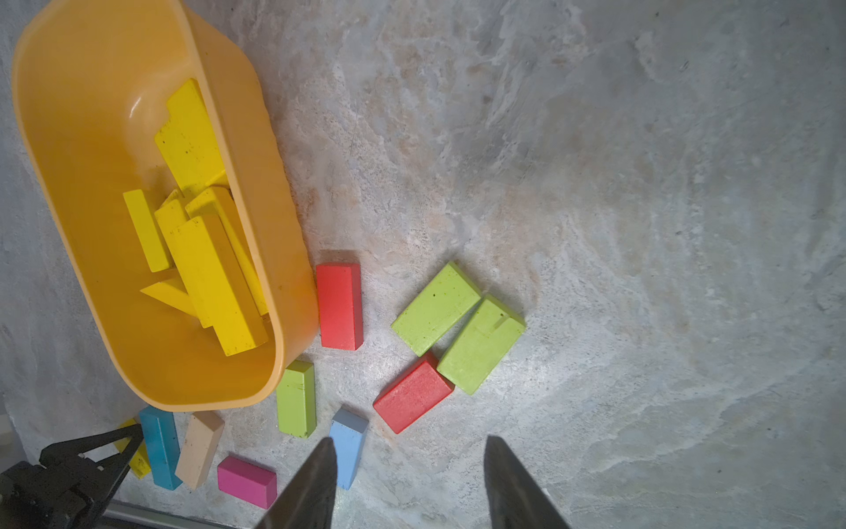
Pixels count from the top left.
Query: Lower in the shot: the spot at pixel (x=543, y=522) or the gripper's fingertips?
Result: The spot at pixel (x=543, y=522) is lower in the shot.
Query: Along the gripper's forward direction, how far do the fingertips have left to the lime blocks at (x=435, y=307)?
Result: Only counting the approach direction, the lime blocks at (x=435, y=307) is forward of the fingertip plane by 0.106 meters.
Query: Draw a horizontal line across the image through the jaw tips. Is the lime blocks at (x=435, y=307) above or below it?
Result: The lime blocks at (x=435, y=307) appears above the jaw tips in the image.
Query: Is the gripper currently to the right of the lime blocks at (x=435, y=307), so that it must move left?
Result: no
